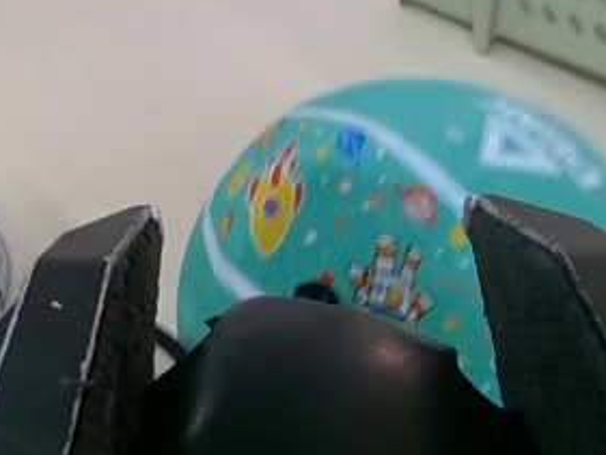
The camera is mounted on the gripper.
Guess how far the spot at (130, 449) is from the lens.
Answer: approximately 7.6cm
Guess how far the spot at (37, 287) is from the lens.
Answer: approximately 7.1cm
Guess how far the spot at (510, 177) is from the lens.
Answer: approximately 25.6cm
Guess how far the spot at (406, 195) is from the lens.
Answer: approximately 25.4cm
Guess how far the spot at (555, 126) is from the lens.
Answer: approximately 27.6cm
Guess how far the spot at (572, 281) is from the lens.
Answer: approximately 7.3cm
